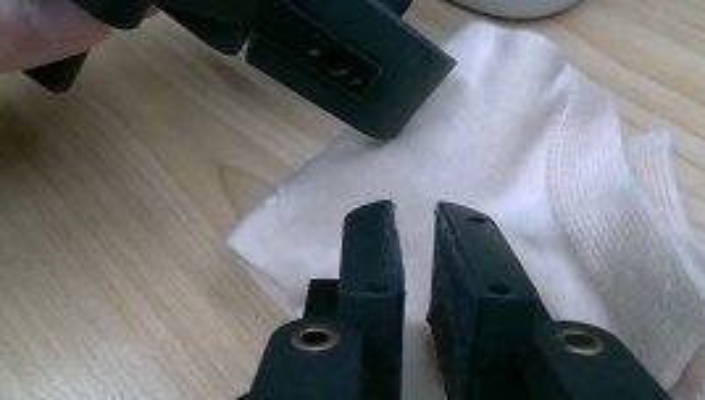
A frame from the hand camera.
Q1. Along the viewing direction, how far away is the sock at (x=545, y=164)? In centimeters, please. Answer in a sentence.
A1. Relative to the camera, the sock at (x=545, y=164) sits at a depth of 11.5 cm.

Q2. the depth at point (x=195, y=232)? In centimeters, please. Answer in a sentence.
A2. Point (x=195, y=232) is at a depth of 15.3 cm.

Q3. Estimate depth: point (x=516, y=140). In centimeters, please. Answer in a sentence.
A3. The distance from the camera to point (x=516, y=140) is 11.2 cm.

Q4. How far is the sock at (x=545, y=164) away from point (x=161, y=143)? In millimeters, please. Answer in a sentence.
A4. Taking depth into account, the sock at (x=545, y=164) and point (x=161, y=143) are 111 mm apart.

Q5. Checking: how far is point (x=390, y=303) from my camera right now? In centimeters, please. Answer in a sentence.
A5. Seen from the camera, point (x=390, y=303) lies at a depth of 7.1 cm.

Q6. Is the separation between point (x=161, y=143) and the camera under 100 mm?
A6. no

